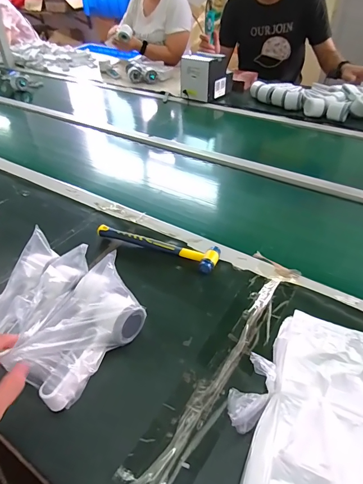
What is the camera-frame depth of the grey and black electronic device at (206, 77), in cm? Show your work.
Opposite edges: (203, 52), (203, 102)
Actual size across the line of sight ≈ 19.0 cm
Size in pixels = 102 - 52 = 50 px
Focal length ≈ 340 px
Distance = focal length · actual size / size in pixels = 340 · 19.0 / 50 = 129.2 cm
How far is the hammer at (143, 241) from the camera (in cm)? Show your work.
Opposite edges: (98, 234), (219, 259)
Actual size across the line of sight ≈ 23.5 cm
Size in pixels = √((219 - 98)² + (259 - 234)²) = 124 px
Distance = focal length · actual size / size in pixels = 340 · 23.5 / 124 = 64.4 cm
